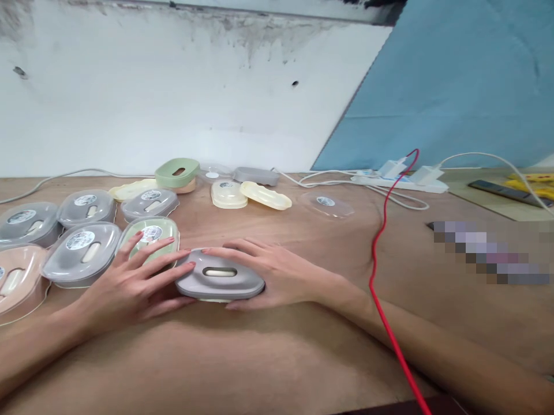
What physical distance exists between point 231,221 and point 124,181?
0.36m

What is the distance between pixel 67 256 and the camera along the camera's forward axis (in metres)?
0.20

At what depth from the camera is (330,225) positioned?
0.46 m

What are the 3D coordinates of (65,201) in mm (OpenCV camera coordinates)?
(-428, -18, 265)

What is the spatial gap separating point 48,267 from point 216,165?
0.48 meters

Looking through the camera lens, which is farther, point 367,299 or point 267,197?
point 267,197

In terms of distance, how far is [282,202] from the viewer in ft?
1.55

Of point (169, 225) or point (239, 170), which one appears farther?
point (239, 170)

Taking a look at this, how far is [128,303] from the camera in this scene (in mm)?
164

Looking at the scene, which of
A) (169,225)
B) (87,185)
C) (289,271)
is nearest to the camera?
(289,271)

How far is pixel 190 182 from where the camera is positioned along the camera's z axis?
41.8 cm

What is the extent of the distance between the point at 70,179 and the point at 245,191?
519 millimetres

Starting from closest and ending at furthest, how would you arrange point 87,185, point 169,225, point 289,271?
point 289,271, point 169,225, point 87,185

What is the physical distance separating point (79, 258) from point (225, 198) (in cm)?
32.9

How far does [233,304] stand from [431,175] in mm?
720

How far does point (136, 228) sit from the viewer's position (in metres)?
0.26

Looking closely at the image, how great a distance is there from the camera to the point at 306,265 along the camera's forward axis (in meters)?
0.28

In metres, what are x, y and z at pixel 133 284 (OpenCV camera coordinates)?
(-0.159, 0.119, 0.171)

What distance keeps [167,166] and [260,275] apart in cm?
40.1

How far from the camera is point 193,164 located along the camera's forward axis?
1.451 ft

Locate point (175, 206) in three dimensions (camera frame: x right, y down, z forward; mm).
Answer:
(-232, -5, 385)

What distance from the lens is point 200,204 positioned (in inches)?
16.58
